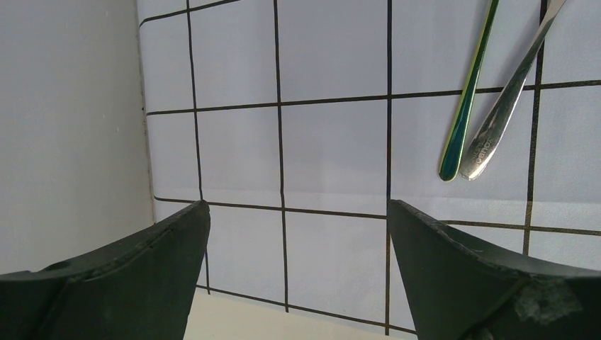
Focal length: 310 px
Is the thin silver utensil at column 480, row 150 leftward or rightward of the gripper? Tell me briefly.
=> Should be right.
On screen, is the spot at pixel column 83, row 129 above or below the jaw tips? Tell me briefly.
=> In the shot, the spot at pixel column 83, row 129 is above the jaw tips.
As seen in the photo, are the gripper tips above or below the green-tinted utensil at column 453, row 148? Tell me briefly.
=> In the photo, the gripper tips are below the green-tinted utensil at column 453, row 148.
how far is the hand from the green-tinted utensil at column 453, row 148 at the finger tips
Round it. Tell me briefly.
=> 11cm from the fingertips.
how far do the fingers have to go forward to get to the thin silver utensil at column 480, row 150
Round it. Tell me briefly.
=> About 5cm along the axis.
